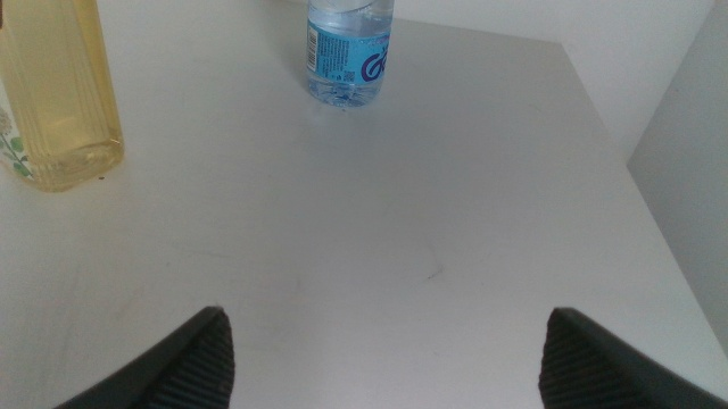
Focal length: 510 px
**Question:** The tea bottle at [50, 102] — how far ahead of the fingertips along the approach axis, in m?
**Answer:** 0.184

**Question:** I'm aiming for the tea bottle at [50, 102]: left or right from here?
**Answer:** left

